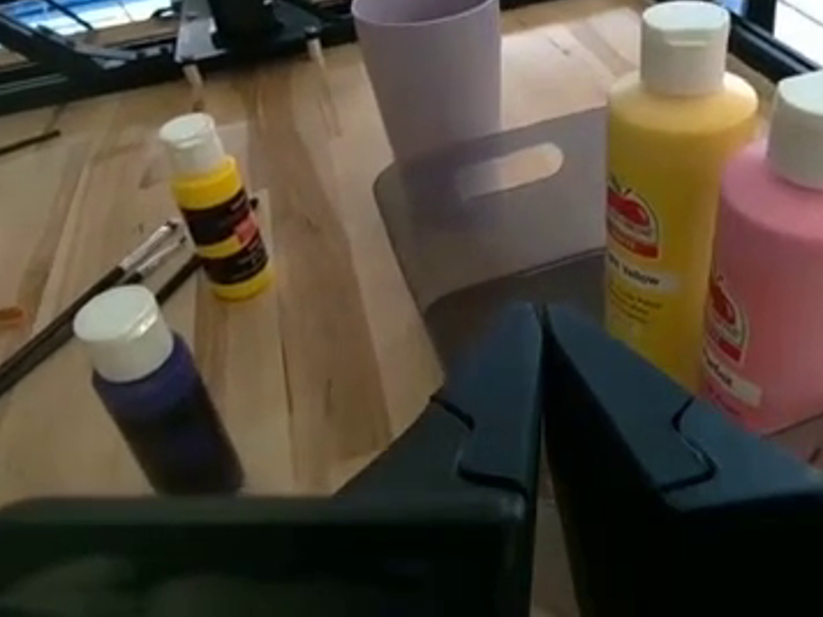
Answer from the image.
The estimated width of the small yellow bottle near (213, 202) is 31 mm.
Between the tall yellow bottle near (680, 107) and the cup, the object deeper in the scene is the cup.
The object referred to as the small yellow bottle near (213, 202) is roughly 101 mm long.
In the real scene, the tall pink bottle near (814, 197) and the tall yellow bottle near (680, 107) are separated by 59 mm, point to point.
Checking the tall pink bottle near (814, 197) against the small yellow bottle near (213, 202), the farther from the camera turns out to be the small yellow bottle.
